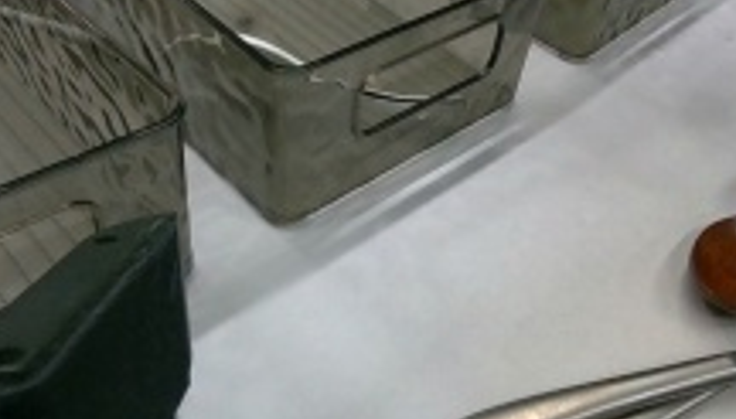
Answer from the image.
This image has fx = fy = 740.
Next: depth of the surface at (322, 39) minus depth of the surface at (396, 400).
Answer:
0.141 m.
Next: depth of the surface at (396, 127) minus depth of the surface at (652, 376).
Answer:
0.046 m.
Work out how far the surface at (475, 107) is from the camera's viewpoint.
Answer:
0.341 m.
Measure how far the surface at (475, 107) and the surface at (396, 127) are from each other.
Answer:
0.055 m.
